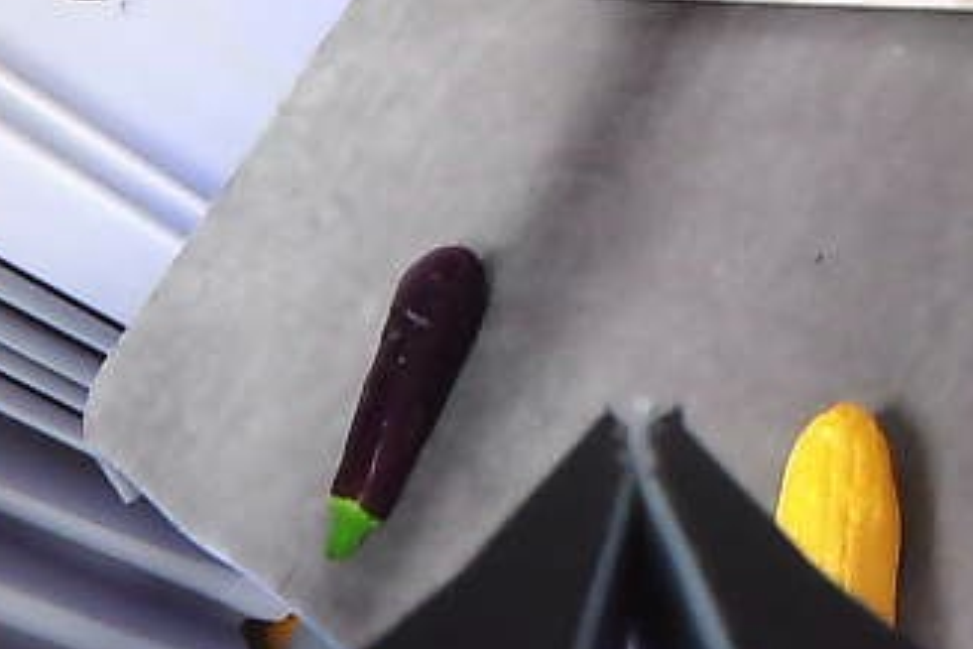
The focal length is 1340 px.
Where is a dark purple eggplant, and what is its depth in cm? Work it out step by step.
Position in the image: (409, 364)
Endpoints: (353, 554), (460, 244)
Size in pixels = sqrt((460 - 353)**2 + (554 - 244)**2) = 328 px
Physical size ~ 16.5 cm
Depth = focal length * physical size / size in pixels = 1340 * 16.5 / 328 = 67.4 cm
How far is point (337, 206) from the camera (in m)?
0.87
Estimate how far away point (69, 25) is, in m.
1.50
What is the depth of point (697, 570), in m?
0.10
